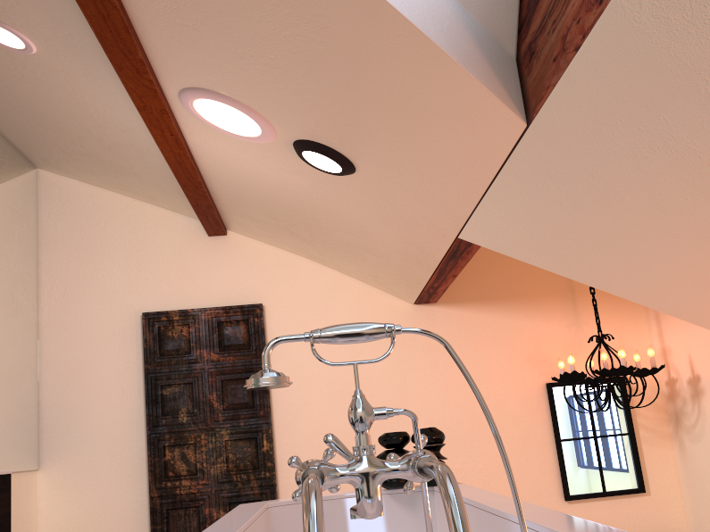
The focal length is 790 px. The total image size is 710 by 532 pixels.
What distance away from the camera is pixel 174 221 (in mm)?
4532

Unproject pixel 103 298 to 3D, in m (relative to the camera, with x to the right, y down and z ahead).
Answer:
(-1.38, 0.18, 4.40)

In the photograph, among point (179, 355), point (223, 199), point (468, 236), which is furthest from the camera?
point (179, 355)

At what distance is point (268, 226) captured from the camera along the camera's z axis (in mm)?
4108

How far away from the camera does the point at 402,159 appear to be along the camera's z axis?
2.51 m

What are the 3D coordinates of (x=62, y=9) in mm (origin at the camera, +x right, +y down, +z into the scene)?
(-876, -768, 2426)

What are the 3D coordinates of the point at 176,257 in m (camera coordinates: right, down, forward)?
(-1.00, -0.05, 4.48)

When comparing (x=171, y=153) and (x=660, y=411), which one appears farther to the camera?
(x=660, y=411)

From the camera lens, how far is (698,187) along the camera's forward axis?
5.14ft

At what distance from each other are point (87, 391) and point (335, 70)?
2.81 m

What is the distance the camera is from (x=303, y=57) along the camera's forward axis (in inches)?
84.4

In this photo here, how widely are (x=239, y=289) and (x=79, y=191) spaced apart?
3.54ft

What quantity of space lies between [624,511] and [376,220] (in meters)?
2.28

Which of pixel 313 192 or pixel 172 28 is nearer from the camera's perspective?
pixel 172 28

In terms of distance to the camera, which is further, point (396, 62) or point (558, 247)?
point (558, 247)

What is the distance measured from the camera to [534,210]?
226 cm

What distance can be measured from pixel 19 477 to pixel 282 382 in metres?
3.28

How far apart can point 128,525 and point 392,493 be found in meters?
1.90

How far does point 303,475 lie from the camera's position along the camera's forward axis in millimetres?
1066

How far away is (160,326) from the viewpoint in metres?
4.31

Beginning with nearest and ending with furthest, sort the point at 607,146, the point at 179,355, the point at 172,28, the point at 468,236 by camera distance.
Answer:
the point at 607,146
the point at 172,28
the point at 468,236
the point at 179,355

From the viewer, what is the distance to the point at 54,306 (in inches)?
172

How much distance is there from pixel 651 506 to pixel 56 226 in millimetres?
3635
